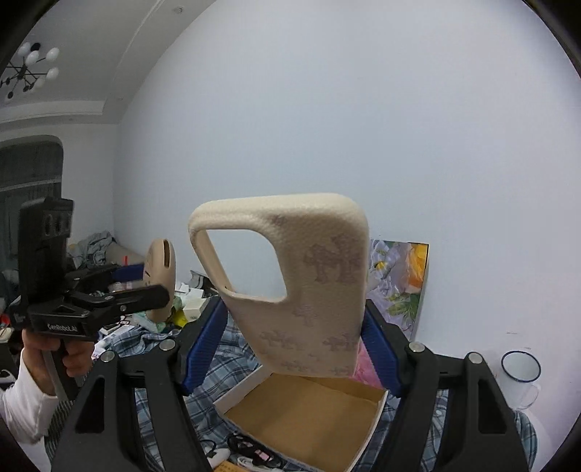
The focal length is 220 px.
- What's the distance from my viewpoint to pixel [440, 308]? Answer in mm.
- 377 millimeters
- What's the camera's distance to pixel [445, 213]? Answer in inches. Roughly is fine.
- 14 inches
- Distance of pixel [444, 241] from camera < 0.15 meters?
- no
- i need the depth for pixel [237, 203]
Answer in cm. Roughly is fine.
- 7 centimeters
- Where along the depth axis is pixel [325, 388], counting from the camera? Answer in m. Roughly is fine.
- 0.37 meters
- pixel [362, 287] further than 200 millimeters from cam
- no
